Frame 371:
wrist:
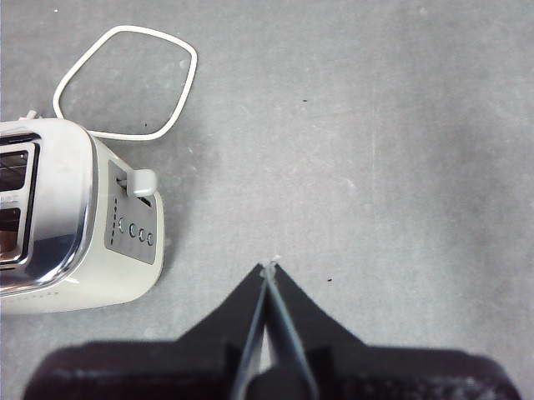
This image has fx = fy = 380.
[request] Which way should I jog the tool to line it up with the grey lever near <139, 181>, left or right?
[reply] Left
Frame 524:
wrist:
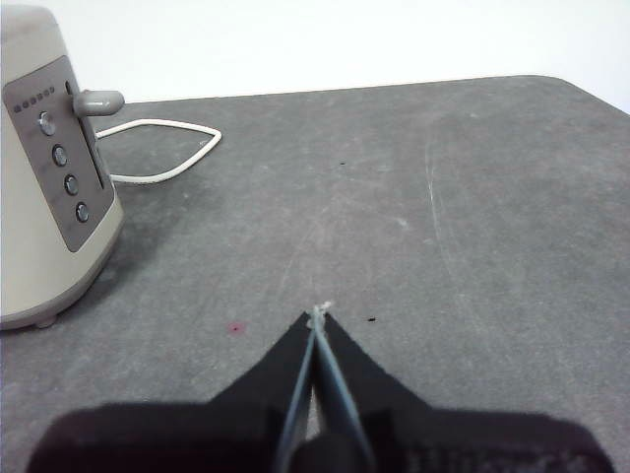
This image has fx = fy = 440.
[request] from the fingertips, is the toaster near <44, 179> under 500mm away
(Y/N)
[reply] Y
